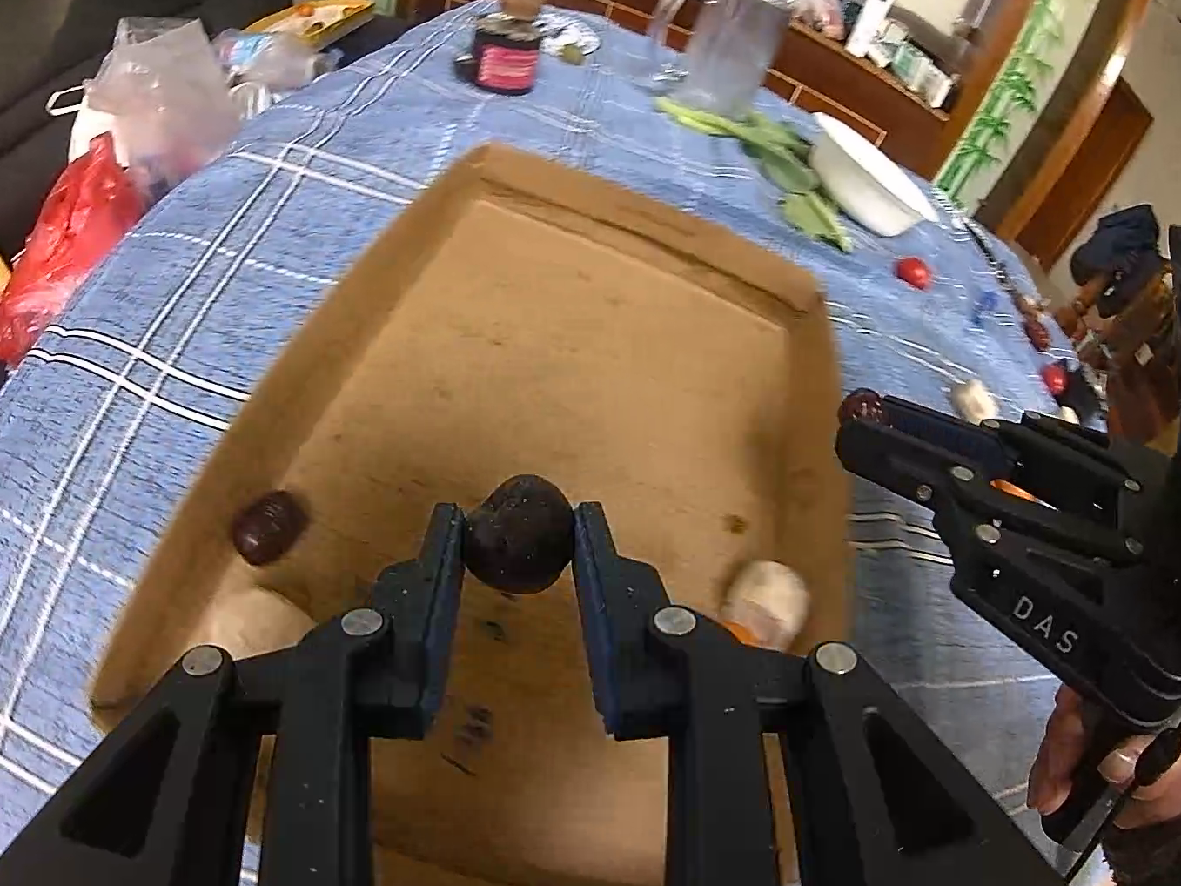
Would the camera flash's light be stronger by the time it reached the tomato seen at (911,269) than at the dark round fruit seen at (520,536)? Answer: no
Pushing the dark round fruit seen at (520,536) in a straight line until it touches the tomato seen at (911,269): which way does the dark round fruit seen at (520,536) travel in the camera's view, left or right? Answer: right
If the camera focused exactly on the dark round fruit seen at (520,536), would the tomato seen at (911,269) be blurred because it lies in front of the focus or behind the focus? Answer: behind the focus
Suppose the dark round fruit seen at (520,536) and the tomato seen at (911,269) trade spots. Would the dark round fruit seen at (520,536) then be the one farther left in the image? Answer: no
If you read the image row by row starting at the bottom edge, which of the dark round fruit seen at (520,536) or the tomato seen at (911,269) comes up first? Answer: the dark round fruit
